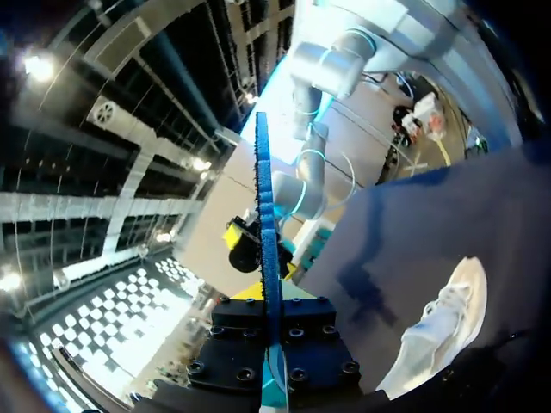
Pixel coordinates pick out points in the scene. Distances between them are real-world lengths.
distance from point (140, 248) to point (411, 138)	26.6 ft.
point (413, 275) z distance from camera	1.1 ft.
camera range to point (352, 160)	7.1 ft.
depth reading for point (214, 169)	22.5 ft.
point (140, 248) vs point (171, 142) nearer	Point (171, 142).
